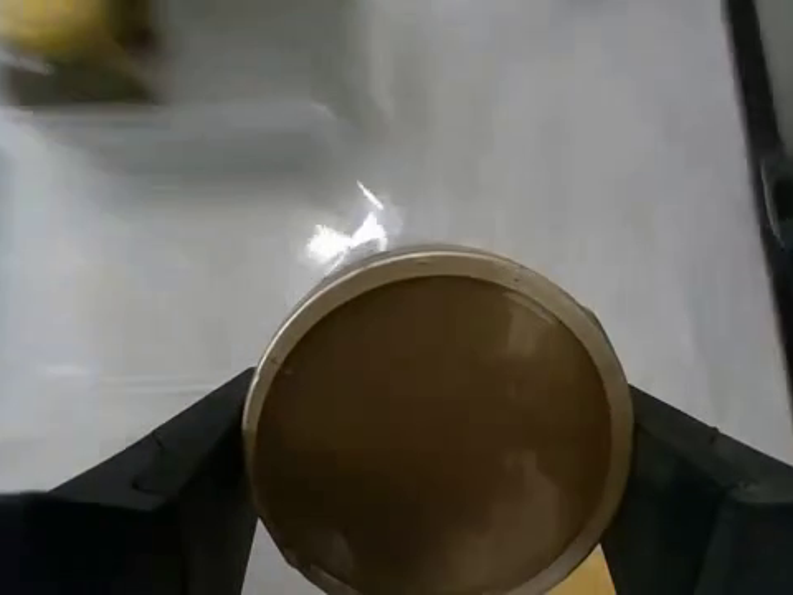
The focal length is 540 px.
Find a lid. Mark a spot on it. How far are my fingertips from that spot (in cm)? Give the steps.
Where the fingertips would meet: pixel (417, 395), depth ≈ 11.0 cm
Lid: pixel (438, 418), depth ≈ 8.2 cm
Forward = object depth - fingertip depth = 8.2 - 11.0 = -2.8 cm
Right of the fingertips ≈ 0.1 cm
Down from the fingertips ≈ -0.1 cm
Straight-line distance = √(forward² + right² + down²) = √((-2.8)² + 0.1² + (-0.1)²) = 2.8 cm
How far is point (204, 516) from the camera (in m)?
0.070
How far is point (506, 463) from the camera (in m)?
0.082
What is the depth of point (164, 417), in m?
0.309
